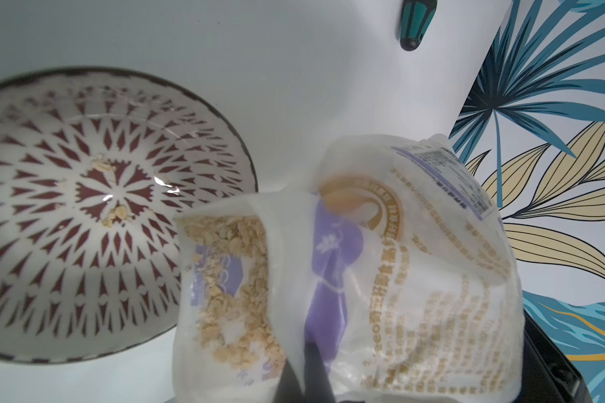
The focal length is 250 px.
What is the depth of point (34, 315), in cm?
10.0
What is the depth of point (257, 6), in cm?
15.6
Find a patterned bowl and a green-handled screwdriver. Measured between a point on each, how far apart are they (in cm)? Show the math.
Patterned bowl: pixel (82, 152), depth ≈ 11.2 cm
Green-handled screwdriver: pixel (415, 23), depth ≈ 24.6 cm
Difference across the image ≈ 25.8 cm
Depth difference = 24.6 − 11.2 = 13.4 cm
Total distance = √(difference across the image² + depth difference²) = √(25.8² + 13.4²) = 29.1 cm
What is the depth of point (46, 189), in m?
0.108
